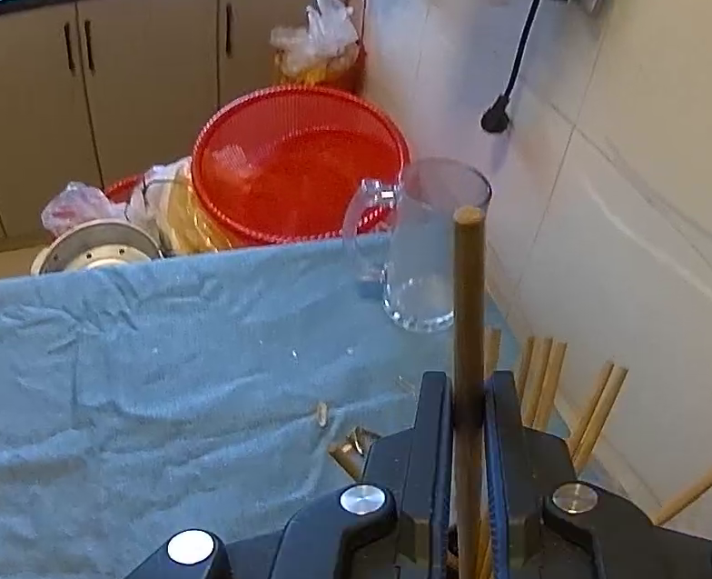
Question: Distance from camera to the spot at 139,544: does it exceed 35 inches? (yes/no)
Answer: No

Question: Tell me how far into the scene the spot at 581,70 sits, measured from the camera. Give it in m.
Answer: 0.525 metres

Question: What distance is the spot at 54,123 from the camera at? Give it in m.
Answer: 1.303 metres

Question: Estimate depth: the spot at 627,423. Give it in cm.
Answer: 55.0 centimetres

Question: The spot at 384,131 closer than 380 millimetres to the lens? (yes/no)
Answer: No

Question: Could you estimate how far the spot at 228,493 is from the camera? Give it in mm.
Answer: 409 millimetres

